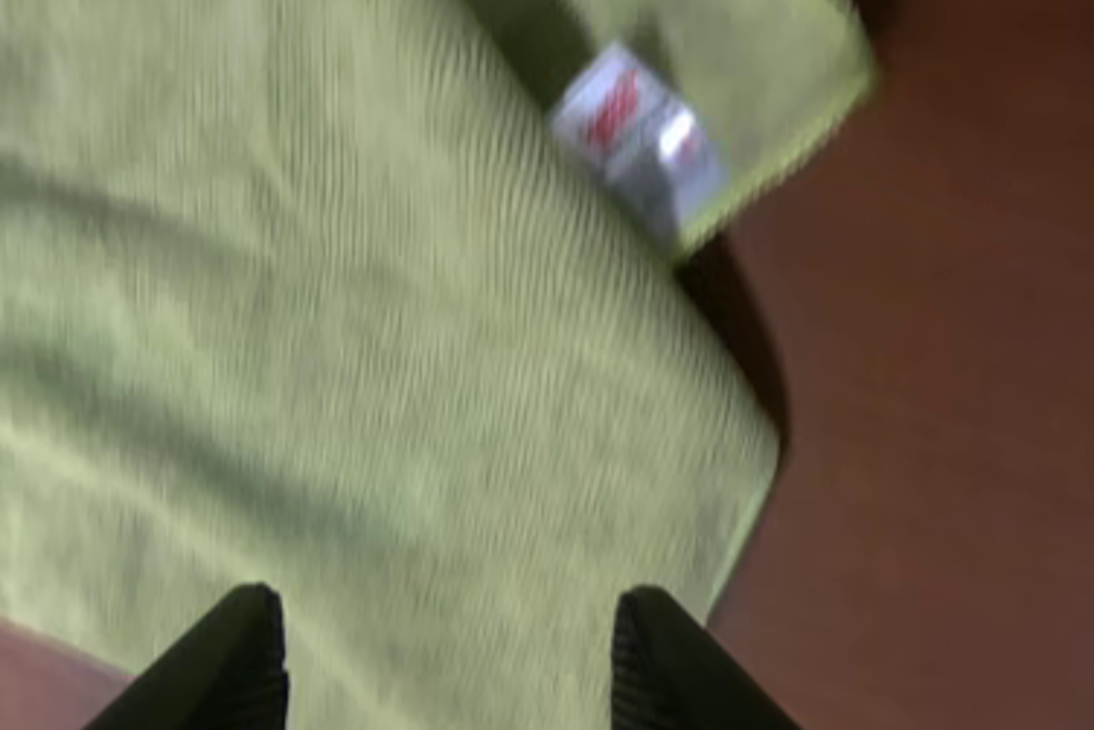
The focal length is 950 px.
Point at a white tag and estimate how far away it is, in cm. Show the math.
Pixel: (621, 120)
Endpoints: (579, 77), (702, 204)
Span in pixels = √((702 − 579)² + (204 − 77)²) = 177 px
Actual span ≈ 3.7 cm
Distance = focal length × actual span / span in pixels = 950 × 3.7 / 177 = 19.9 cm
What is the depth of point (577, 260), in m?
0.205
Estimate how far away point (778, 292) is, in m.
0.198
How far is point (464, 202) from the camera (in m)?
0.207
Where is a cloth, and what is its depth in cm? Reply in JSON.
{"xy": [196, 315], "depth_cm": 24.0}
